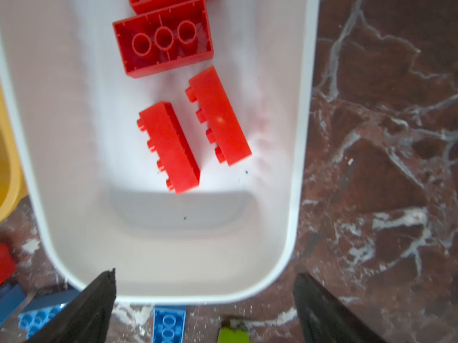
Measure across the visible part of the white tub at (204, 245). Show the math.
Actual size: about 16.2 cm
Opposite edges: (18, 146), (305, 146)
Apparent size = 305 - 18 = 287 px
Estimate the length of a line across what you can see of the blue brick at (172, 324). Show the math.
Actual size: about 3.2 cm
Opposite edges: (153, 324), (184, 324)
Apparent size = 184 - 153 = 31 px
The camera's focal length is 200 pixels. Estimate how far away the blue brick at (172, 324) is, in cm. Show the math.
Distance = focal length * actual size / apparent size = 200 * 3.2 / 31 = 20.6 cm
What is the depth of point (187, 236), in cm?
19.1
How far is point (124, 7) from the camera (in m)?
0.150
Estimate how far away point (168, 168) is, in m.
0.149
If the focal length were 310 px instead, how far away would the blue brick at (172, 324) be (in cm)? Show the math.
Distance = focal length * actual size / apparent size = 310 * 3.2 / 31 = 32.0 cm
